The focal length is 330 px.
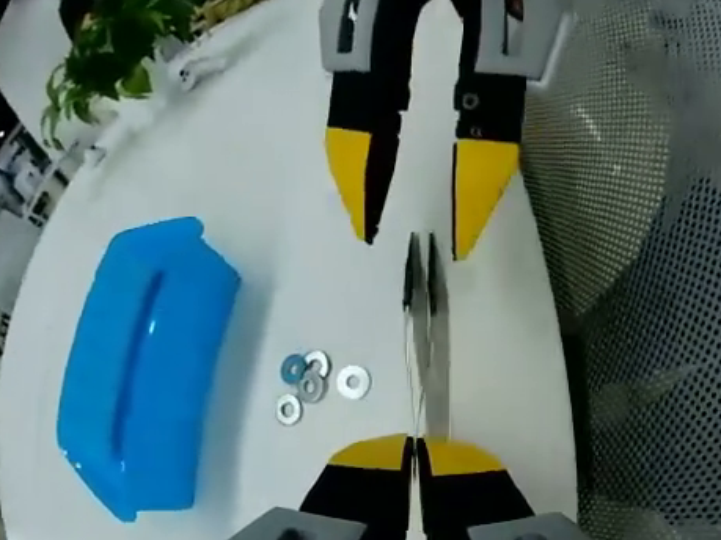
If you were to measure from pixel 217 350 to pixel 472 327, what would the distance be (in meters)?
0.144

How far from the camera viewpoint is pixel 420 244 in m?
0.173

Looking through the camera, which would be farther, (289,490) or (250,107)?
(250,107)

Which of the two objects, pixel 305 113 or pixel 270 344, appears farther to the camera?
pixel 305 113

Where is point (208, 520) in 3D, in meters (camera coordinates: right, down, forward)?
(-0.094, 0.137, 0.133)

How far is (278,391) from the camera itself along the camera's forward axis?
159 millimetres

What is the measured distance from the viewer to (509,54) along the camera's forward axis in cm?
8.1

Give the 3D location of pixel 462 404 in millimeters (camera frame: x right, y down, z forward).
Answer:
(41, 57, 127)

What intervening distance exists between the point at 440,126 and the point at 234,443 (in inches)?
9.47

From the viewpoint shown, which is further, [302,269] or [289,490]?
[302,269]

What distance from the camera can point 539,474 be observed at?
0.327 feet

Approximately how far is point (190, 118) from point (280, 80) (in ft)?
0.554

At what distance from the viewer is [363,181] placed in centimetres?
12.3

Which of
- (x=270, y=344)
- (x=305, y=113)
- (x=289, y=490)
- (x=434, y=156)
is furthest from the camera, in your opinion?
(x=305, y=113)

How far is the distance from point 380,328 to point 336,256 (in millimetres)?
52

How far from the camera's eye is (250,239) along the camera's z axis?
22.1 centimetres

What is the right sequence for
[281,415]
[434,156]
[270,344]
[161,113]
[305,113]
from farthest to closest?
[161,113] > [305,113] > [434,156] > [270,344] > [281,415]

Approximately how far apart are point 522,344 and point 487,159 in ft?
0.269

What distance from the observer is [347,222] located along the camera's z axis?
0.198m

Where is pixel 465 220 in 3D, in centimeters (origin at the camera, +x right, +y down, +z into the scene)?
(3.7, -1.7, 11.1)

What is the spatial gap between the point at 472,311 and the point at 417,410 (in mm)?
52

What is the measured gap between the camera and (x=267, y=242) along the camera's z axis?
0.214m

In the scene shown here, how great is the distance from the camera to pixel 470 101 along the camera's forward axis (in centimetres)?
9.3
